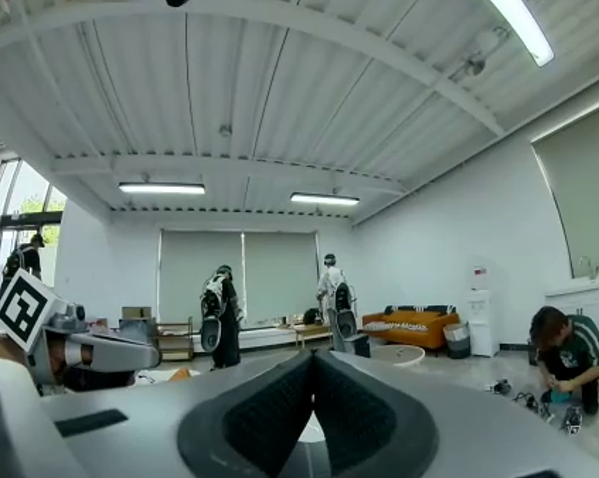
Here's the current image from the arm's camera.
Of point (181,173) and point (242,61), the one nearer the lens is point (242,61).
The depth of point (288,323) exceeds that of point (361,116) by 2.46 m.
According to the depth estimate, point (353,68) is 1.57 m from the camera.
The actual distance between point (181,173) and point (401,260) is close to 4.14 m.
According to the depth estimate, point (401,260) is 4.01 m from the camera.
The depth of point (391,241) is 4.29 m.
